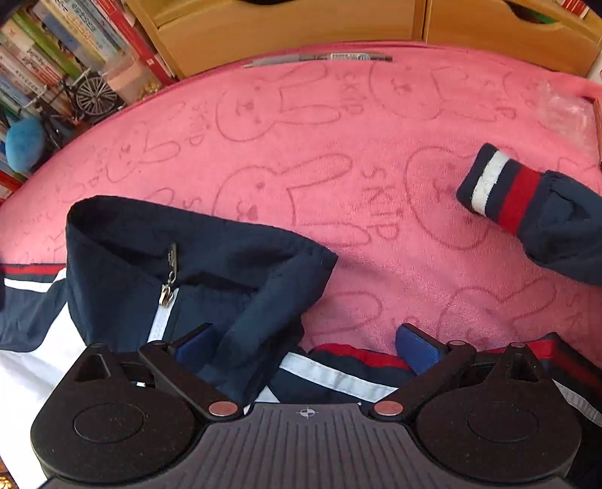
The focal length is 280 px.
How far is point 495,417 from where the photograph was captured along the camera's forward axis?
0.153 feet

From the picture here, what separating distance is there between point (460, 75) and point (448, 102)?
3.9cm

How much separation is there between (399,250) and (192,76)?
25.7 cm

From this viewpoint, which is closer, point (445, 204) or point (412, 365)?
point (412, 365)

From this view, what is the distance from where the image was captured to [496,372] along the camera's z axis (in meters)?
0.07

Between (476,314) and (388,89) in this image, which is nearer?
(476,314)

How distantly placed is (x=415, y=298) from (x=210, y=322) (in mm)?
104

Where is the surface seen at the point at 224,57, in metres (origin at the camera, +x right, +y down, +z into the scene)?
(-0.078, -0.192, 0.207)

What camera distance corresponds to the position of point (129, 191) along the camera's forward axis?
18.3 cm

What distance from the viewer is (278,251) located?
122 millimetres

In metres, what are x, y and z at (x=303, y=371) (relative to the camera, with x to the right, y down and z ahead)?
(-0.001, 0.049, 0.120)

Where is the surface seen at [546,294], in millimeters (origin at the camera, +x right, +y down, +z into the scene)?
(139, 19, 119)

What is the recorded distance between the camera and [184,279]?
0.441 feet

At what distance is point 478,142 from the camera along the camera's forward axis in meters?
0.15

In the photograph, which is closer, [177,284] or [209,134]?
[177,284]

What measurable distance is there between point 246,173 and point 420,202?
0.344ft

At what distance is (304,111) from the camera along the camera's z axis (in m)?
0.17

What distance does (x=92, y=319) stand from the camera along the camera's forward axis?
12.2cm

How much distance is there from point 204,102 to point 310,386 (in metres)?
0.21

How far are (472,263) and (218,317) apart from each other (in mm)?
135

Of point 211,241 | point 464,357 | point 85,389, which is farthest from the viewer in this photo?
point 211,241

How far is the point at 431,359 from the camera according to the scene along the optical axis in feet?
0.31

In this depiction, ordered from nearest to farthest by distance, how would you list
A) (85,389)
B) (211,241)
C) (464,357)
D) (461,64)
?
(85,389) → (464,357) → (211,241) → (461,64)
